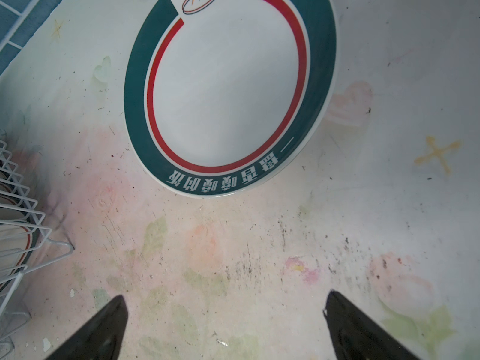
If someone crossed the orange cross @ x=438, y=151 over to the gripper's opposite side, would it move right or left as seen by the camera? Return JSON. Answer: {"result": "left"}
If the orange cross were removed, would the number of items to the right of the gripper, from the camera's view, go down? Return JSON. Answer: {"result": "yes"}
